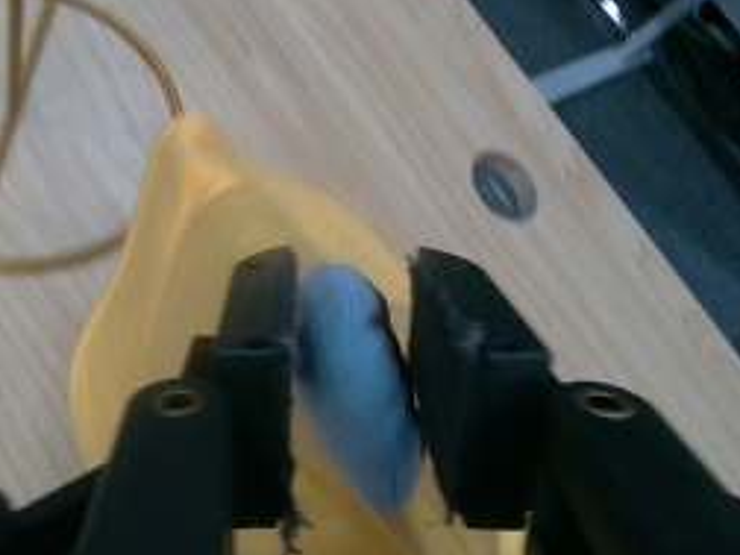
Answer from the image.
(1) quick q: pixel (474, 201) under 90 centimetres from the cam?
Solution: yes
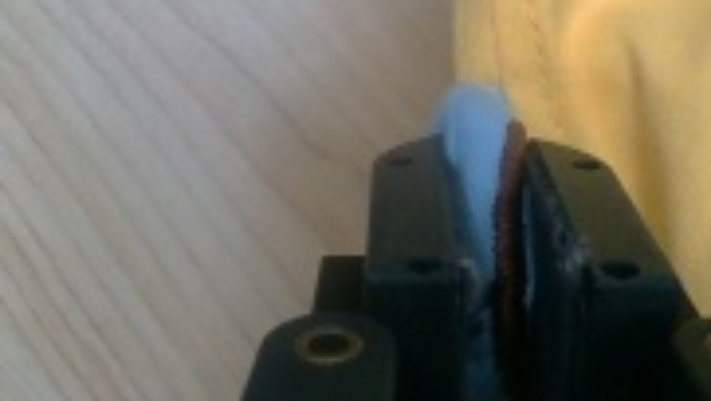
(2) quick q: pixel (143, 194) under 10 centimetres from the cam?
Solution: no
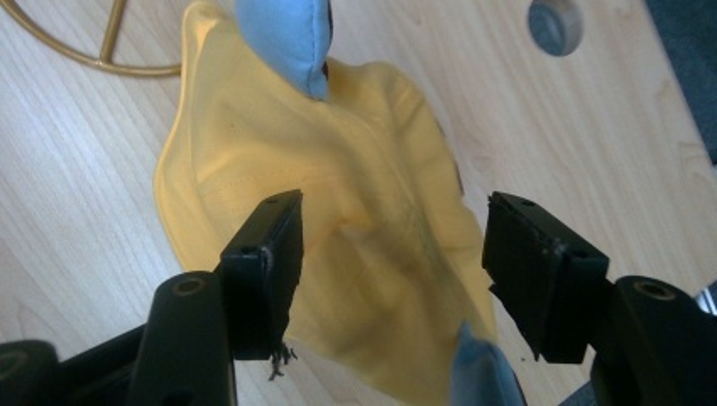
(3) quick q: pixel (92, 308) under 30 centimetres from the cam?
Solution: yes
